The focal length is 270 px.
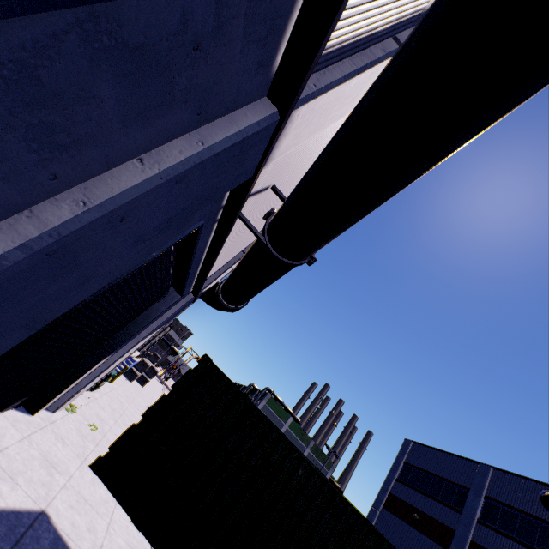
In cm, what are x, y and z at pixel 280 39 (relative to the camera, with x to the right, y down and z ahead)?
(4, -170, 198)

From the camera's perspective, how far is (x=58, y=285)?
2.06 m

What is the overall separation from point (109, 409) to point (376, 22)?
14839mm

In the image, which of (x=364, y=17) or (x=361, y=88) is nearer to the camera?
(x=364, y=17)

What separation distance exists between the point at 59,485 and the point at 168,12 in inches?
303

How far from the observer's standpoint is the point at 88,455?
7.25 m

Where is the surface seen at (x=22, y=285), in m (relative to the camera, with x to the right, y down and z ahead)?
(-1.59, 0.07, 1.74)

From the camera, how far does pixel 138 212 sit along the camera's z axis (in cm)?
205

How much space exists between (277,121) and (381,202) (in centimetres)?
153

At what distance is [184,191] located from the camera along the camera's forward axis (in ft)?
7.68

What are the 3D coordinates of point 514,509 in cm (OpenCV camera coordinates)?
(1688, 1652, 1933)

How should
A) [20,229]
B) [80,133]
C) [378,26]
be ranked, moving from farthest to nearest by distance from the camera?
[378,26] > [20,229] > [80,133]

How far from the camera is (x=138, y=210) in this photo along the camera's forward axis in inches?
80.0

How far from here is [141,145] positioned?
183 centimetres

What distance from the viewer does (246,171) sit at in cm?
304

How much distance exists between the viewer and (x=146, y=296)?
662 cm

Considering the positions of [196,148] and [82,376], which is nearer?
[196,148]

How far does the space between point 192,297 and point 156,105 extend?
8.43 metres

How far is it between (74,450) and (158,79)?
346 inches

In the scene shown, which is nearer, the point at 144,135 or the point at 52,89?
the point at 52,89

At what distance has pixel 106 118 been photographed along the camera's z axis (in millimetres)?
1468

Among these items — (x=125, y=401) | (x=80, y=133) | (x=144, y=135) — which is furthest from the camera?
(x=125, y=401)

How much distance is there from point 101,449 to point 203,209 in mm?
8668
